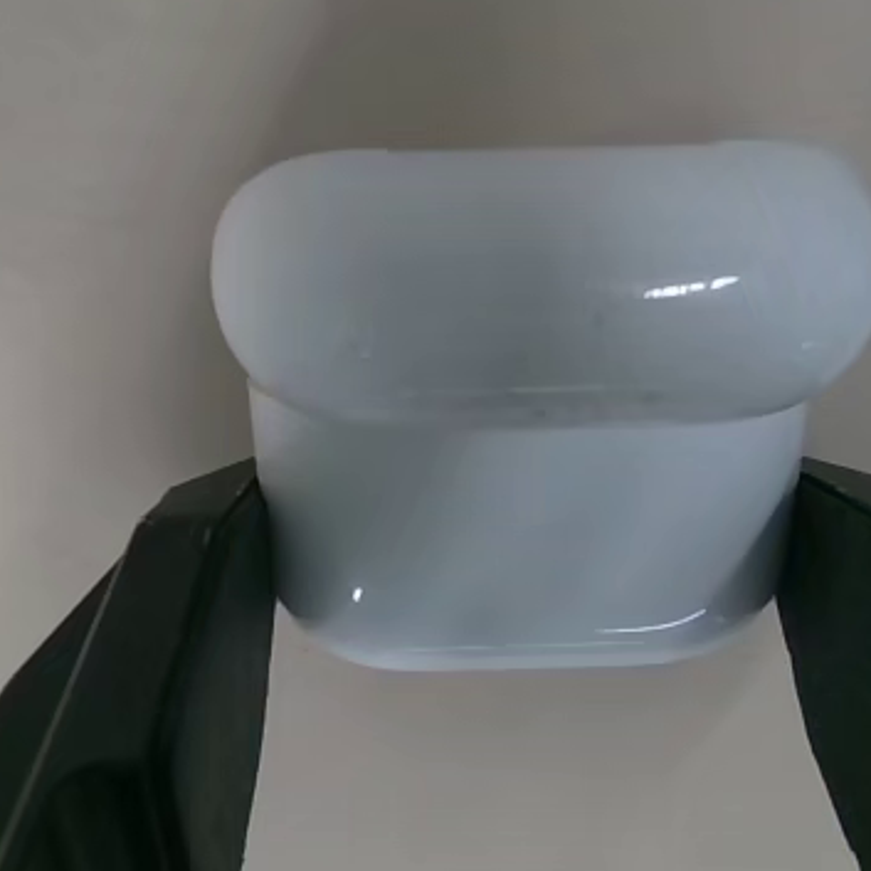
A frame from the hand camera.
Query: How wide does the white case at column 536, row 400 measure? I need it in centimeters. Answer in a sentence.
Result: The physical width of the white case at column 536, row 400 comes out to 4.6 centimeters.
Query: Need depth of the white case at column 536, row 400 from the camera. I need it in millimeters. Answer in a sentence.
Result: The white case at column 536, row 400 is at a depth of 74 millimeters.
